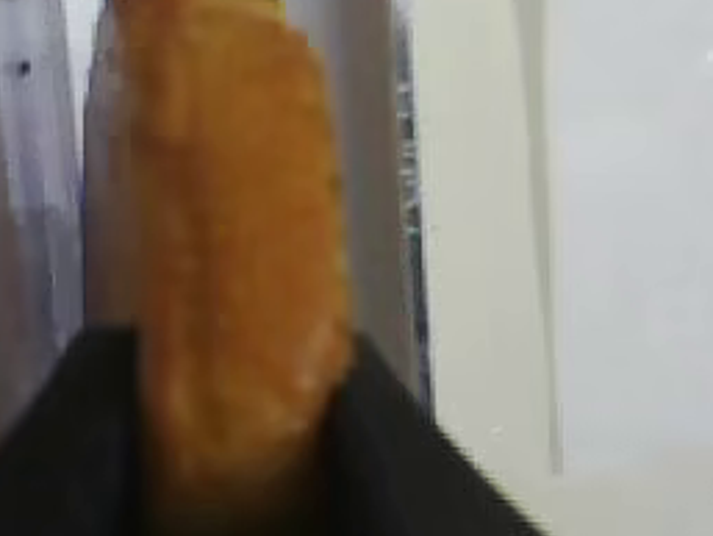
What's the camera depth reading for point (545, 401) (centimeters)? Leave out the unit.
Answer: 26.7
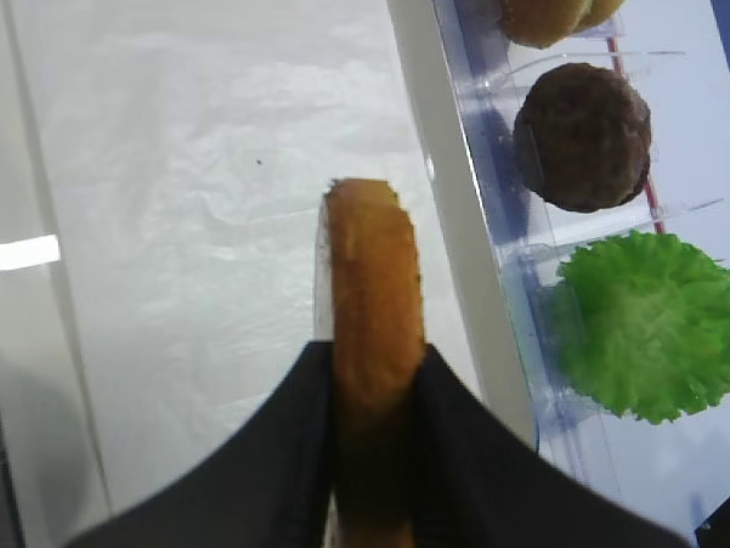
What's the camera depth reading for the dark brown round meat patties at (583, 135) (centimeters)? Leave out the unit.
Answer: 33.6
